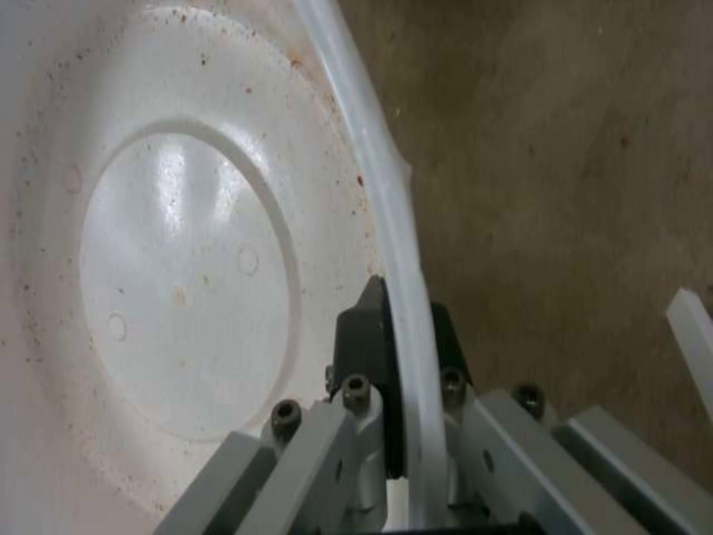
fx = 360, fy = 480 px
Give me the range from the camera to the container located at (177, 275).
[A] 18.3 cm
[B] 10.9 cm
A
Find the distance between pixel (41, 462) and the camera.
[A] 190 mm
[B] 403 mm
A
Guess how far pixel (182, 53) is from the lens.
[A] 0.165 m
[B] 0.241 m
A
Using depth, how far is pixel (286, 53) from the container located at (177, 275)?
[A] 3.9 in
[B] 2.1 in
A
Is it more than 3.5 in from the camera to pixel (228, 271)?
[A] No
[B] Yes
B
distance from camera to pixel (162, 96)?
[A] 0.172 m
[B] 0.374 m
A
